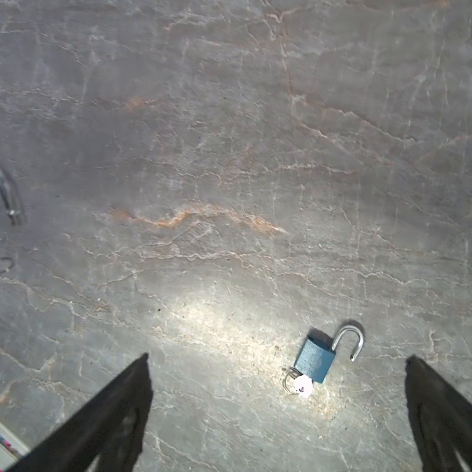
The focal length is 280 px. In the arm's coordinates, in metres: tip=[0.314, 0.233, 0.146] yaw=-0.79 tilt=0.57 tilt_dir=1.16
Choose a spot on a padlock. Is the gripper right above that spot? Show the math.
Padlock: pixel (315, 358)
Spot straight below the gripper: (312, 294)
Error right in the picture ≈ 0.002 m
Error up in the picture ≈ -0.042 m
Picture right, in the arm's axes = (cos(yaw), sin(yaw)) = (cos(-0.79), sin(-0.79)) = (0.704, -0.710)
Picture up, in the arm's axes = (-sin(yaw), cos(yaw)) = (0.710, 0.704)
Move = error right × picture right + error up × picture up = 0.002 × (0.704, -0.710) + (-0.042) × (0.710, 0.704) = (-0.028, -0.031) m
Target = tip + move = (0.314, 0.233) + (-0.028, -0.031) = (0.286, 0.202) m
Length of the move = √((-0.028)² + (-0.031)²) = 0.042 m
Lined up (within 0.02 m)? 0.042 ≥ 0.02, so no
